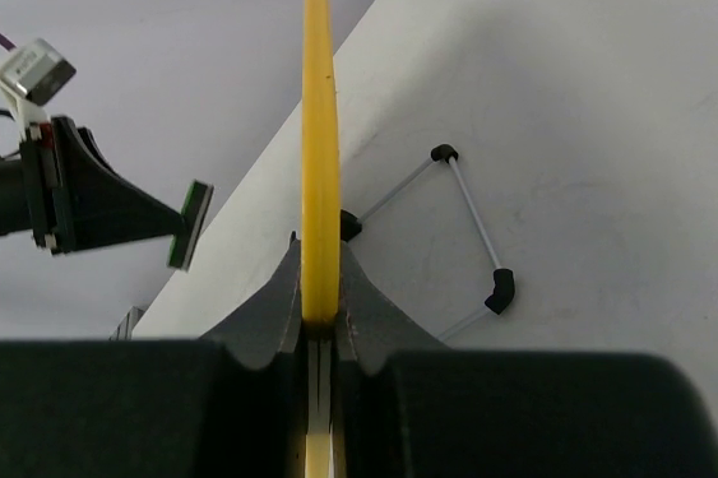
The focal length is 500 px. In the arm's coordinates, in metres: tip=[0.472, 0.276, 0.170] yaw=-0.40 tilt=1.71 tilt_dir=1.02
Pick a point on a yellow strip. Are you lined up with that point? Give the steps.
Yellow strip: at (320, 149)
Going straight down, the gripper lands at: (581, 422)
Gap right in the picture: about 0.043 m, after correcting for the viewing angle (in raw pixels, the point is left of the landing spot)
Gap up in the picture: about -0.029 m, after correcting for the viewing angle (in raw pixels, the point is above the landing spot)
Picture right, in the arm's axes = (cos(yaw), sin(yaw)) = (cos(-0.40), sin(-0.40)) = (0.921, -0.389)
Picture up, in the arm's axes = (-sin(yaw), cos(yaw)) = (0.389, 0.921)
Move = gap right * picture right + gap up * picture up = 0.043 * (0.921, -0.389) + (-0.029) * (0.389, 0.921) = (0.028, -0.043) m
New position = tip + move = (0.472, 0.276) + (0.028, -0.043) = (0.500, 0.233) m
Length of the move = sqrt(0.028^2 + (-0.043)^2) = 0.051 m
Lined up (within 0.02 m)? 0.051 >= 0.02, so no
